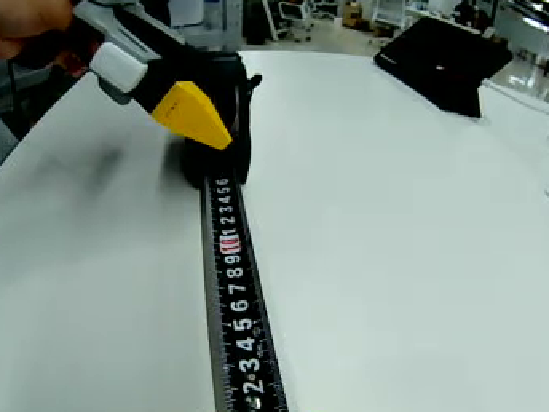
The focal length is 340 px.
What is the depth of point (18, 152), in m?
0.291
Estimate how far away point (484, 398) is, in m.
0.132
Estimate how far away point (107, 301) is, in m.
0.167
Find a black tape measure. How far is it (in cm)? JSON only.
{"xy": [248, 379], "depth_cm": 12.2}
